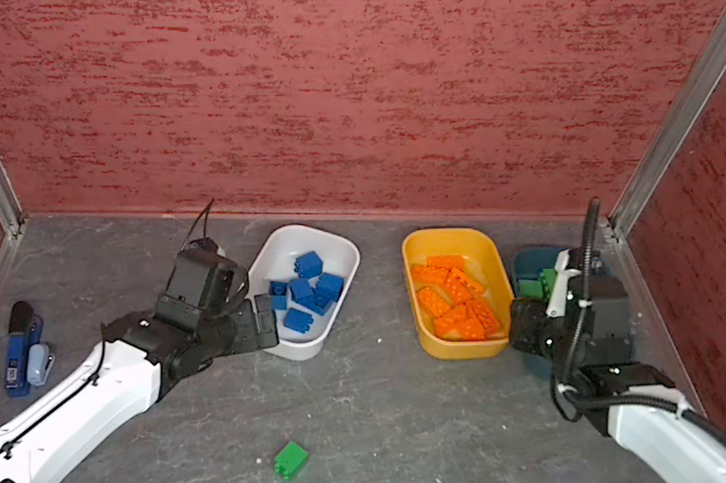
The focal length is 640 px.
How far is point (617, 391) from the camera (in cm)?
62.3
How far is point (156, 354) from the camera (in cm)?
59.1
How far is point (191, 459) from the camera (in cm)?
92.8
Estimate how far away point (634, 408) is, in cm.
60.1
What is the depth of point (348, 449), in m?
0.936
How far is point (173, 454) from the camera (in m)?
0.933
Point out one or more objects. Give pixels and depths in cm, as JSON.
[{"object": "green lego large", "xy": [290, 457], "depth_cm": 89.8}, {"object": "blue lego", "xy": [328, 287], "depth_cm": 109.6}, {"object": "orange lego", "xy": [429, 295], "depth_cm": 109.9}, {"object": "large blue stapler", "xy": [26, 328], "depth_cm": 104.8}]
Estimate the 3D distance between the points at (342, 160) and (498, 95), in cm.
28.5
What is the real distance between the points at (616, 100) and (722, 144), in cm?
17.4
